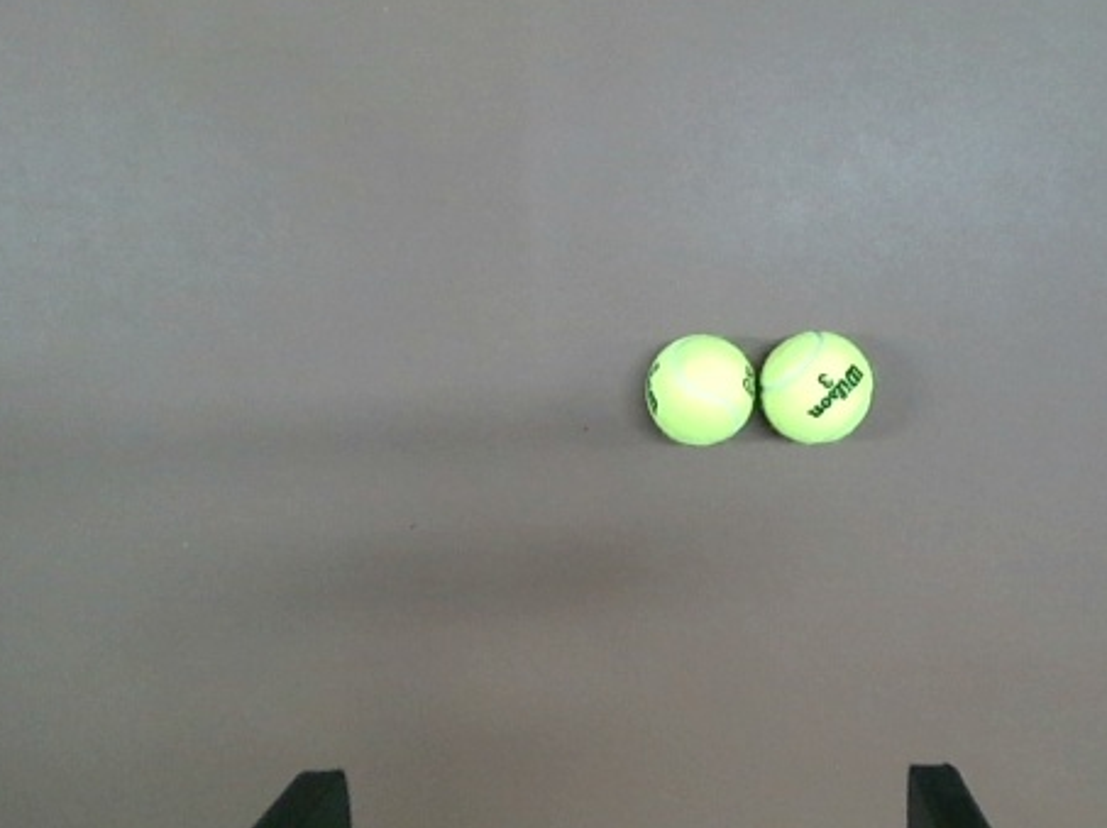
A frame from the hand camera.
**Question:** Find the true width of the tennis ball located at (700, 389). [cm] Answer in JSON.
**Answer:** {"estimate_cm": 6}

